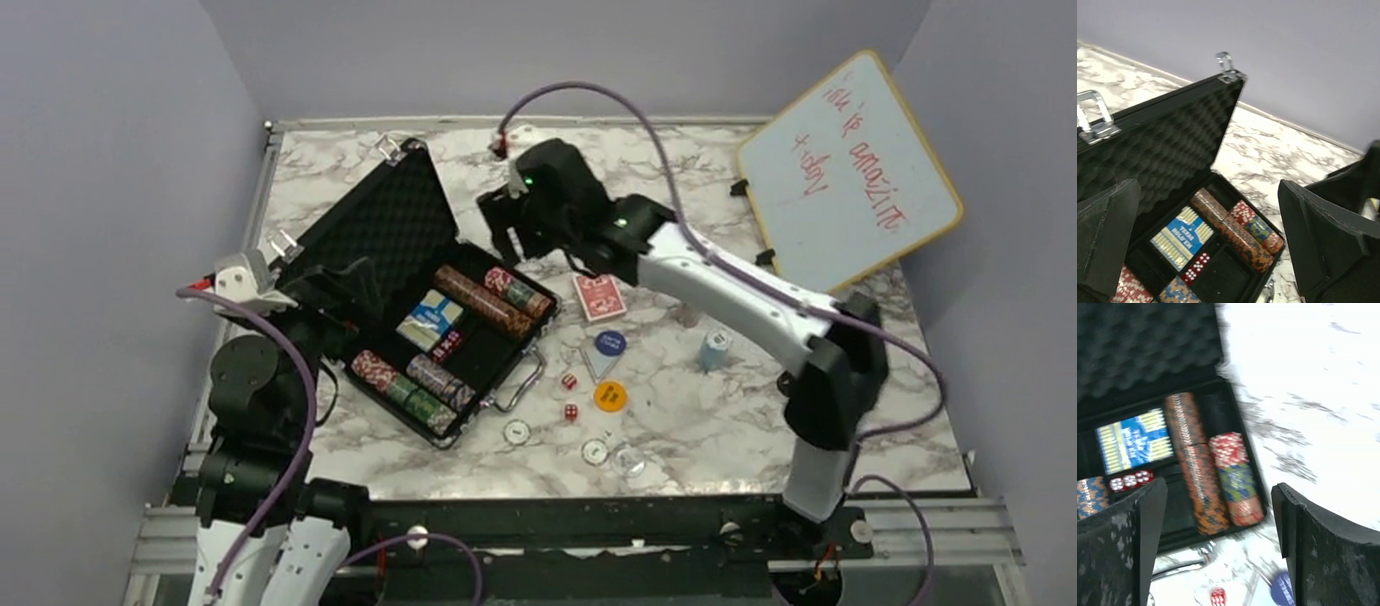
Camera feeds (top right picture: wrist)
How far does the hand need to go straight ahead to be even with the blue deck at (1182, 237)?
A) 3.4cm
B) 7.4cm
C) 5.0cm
B)
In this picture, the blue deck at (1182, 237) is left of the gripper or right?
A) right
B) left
B)
